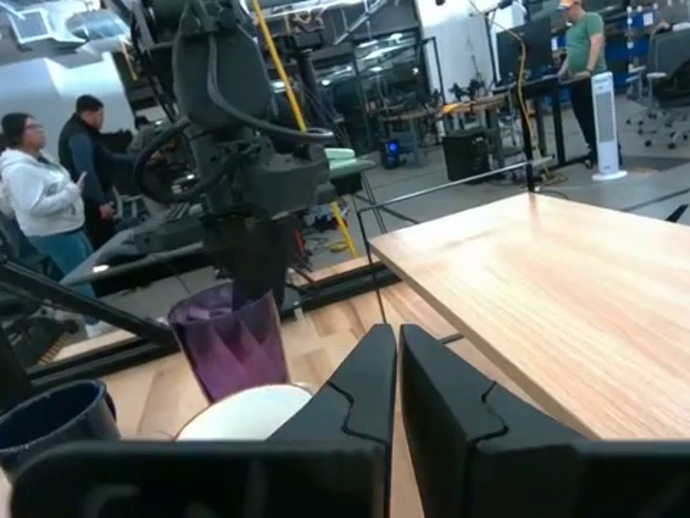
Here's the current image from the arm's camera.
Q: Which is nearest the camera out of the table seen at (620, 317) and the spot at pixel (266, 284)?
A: table seen at (620, 317)
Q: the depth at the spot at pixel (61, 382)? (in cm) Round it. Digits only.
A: 66
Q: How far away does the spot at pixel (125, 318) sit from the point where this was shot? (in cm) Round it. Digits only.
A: 67
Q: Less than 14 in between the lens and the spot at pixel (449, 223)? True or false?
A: False
